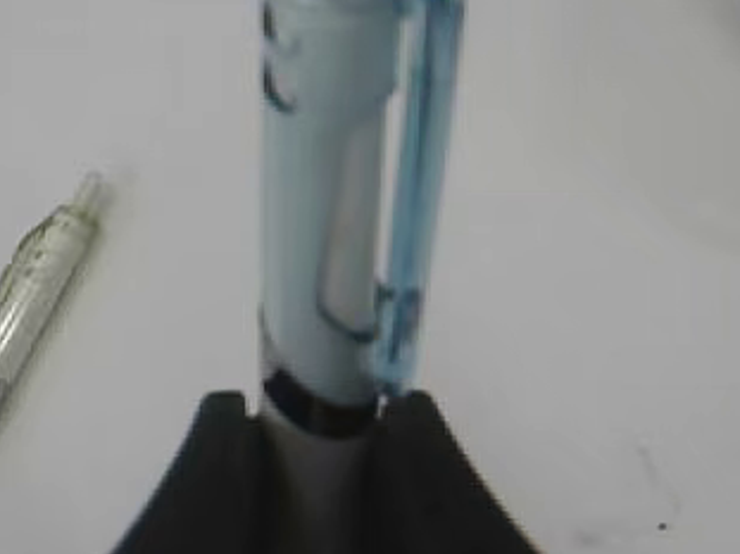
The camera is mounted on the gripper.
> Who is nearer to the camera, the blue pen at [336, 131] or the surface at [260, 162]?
The blue pen at [336, 131] is closest.
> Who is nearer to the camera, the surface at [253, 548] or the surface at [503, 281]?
The surface at [253, 548] is closest.
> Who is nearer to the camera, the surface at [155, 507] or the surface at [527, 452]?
The surface at [155, 507] is closest.
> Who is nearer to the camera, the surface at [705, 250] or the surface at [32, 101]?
The surface at [705, 250] is closest.
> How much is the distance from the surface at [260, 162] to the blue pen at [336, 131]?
About 187 millimetres apart.
